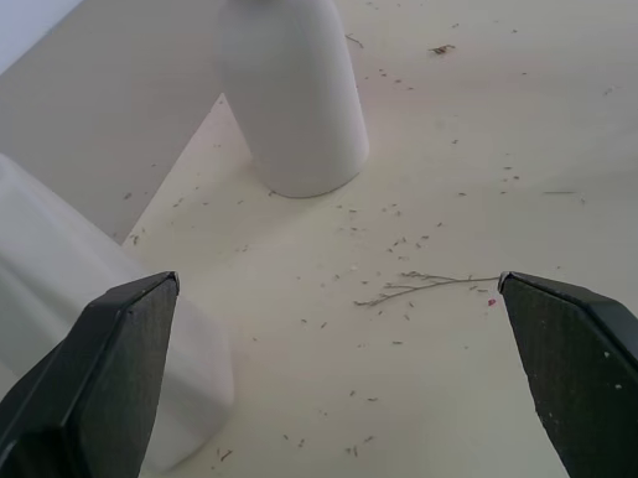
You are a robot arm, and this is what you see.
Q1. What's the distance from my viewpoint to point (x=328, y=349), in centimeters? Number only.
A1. 23.8

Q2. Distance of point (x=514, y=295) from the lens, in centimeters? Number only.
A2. 9.8

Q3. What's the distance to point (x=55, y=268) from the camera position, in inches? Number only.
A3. 5.8

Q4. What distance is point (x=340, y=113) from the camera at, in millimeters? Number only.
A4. 282

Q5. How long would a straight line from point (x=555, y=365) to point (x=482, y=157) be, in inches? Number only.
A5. 9.1

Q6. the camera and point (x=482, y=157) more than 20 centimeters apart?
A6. yes

